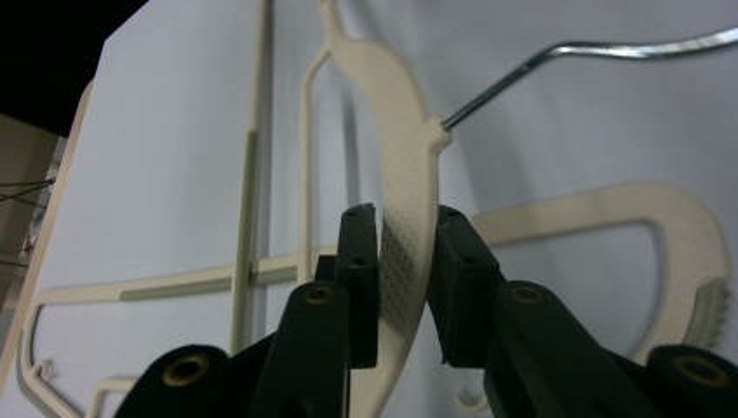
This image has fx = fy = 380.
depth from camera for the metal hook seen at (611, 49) 0.133 m
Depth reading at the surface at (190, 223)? 0.229 m
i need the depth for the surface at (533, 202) 0.128 m
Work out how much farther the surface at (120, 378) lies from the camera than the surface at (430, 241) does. 0.124 m
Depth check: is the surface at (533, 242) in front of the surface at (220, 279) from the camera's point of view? Yes
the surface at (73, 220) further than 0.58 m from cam No
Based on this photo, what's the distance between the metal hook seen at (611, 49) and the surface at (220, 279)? 0.198 m
